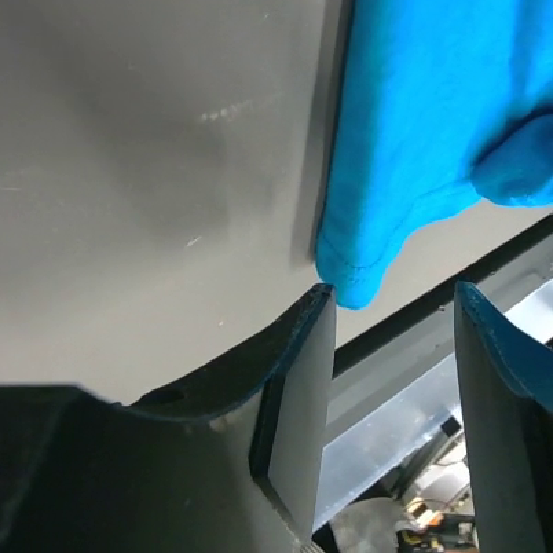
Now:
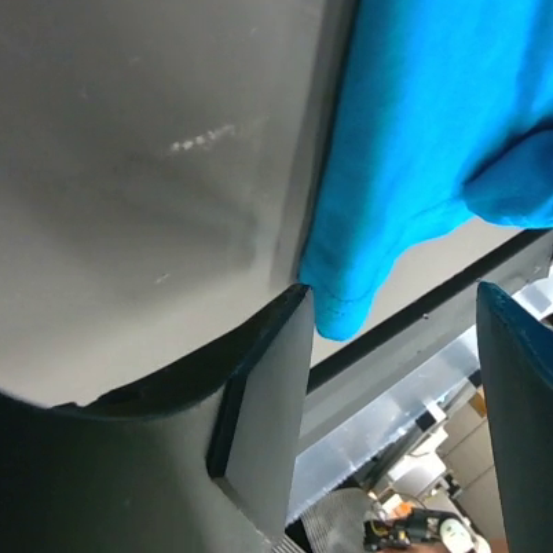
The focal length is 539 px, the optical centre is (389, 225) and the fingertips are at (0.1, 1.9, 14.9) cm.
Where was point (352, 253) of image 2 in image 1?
[362, 220]
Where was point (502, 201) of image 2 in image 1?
[508, 183]
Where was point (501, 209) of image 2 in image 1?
[507, 191]
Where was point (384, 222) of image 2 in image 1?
[390, 190]
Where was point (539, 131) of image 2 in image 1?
[537, 116]
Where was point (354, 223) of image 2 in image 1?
[362, 190]
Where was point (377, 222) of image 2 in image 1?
[383, 189]
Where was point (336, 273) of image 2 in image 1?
[348, 240]
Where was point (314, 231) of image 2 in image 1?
[328, 204]
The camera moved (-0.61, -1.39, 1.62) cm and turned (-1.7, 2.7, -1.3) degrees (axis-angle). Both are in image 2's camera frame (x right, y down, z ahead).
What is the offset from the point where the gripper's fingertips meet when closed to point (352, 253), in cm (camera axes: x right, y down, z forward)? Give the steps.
Match in image 1: (362, 220)
Lens distortion: small
Without the rotation = (362, 220) rotated by (1.7, -2.7, 1.3) degrees = (337, 203)
Shift in y = 203 - 253 = -50 px
Pixels from centre = 203 - 225 = -22 px
Depth = (focal length * move down - pixels from centre * move ahead) / shift = (539 * (-1.39) - (-22) * 1.62) / (-50) = (-749.21 - (-35.64)) / (-50) = -713.57 / (-50) = 14.3 cm
Right of the camera = (x - centre x) * depth / focal length = (352 - 389) * 14.3 / 539 = -1.0 cm
Down from the camera = (y - centre y) * depth / focal length = (253 - 225) * 14.3 / 539 = 0.7 cm
Offset = (right, down, depth) - fingertips = (-1.0, 0.7, 14.3) - (0.1, 1.9, 14.9) = (-1.1, -1.2, -0.6) cm
If I closed now, would that point be between the fingertips? maybe
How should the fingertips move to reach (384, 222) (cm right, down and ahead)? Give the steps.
Match in image 1: (390, 190)
Lens distortion: small
Without the rotation = (390, 190) rotated by (1.7, -2.7, 1.3) degrees = (366, 174)
Shift in y = 174 - 222 = -48 px
Pixels from centre = 174 - 225 = -51 px
Depth = (focal length * move down - pixels from centre * move ahead) / shift = (539 * (-1.39) - (-51) * 1.62) / (-48) = (-749.21 - (-82.62)) / (-48) = -666.59 / (-48) = 13.9 cm
Right of the camera = (x - centre x) * depth / focal length = (384 - 389) * 13.9 / 539 = -0.1 cm
Down from the camera = (y - centre y) * depth / focal length = (222 - 225) * 13.9 / 539 = -0.1 cm
Offset = (right, down, depth) - fingertips = (-0.1, -0.1, 13.9) - (0.1, 1.9, 14.9) = (-0.2, -2.0, -1.0) cm
If I closed now, would that point be between the fingertips? no
